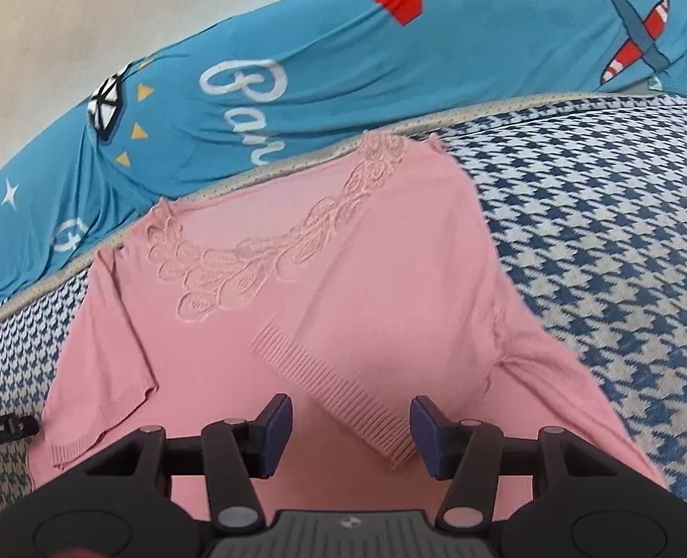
How far does the camera sit from point 163,25?
354 mm

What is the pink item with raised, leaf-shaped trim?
A knit top

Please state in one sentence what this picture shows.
The picture shows a pink long-sleeved top, partly folded, lying on houndstooth fabric in front of a robotic gripper.

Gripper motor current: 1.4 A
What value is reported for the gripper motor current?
The reported gripper motor current is 1.4 A.

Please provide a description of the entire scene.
A pink knit top with lace-like trim at the neckline lies on a surface covered in dark blue and pale houndstooth fabric, with one of its sleeves folded across the front. Behind it is a long bundle of blue fabric printed with white lettering and colorful shapes, in front of a plain pale wall. The black gripper with two dark blue-gray fingertips is visible along the bottom edge.

